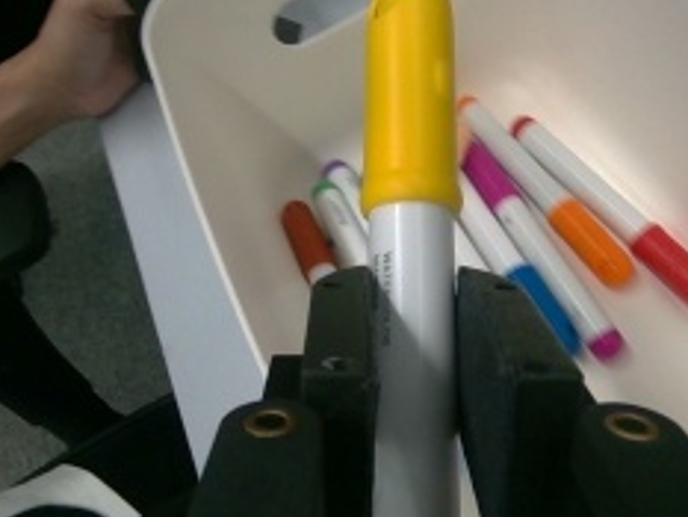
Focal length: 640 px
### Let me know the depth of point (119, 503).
roughly 40.4 cm

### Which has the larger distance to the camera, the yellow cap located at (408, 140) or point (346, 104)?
point (346, 104)

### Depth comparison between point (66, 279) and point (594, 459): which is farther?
point (66, 279)

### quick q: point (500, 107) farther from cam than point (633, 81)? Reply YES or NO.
YES

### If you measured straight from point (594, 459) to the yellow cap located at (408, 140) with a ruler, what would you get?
roughly 6.1 cm

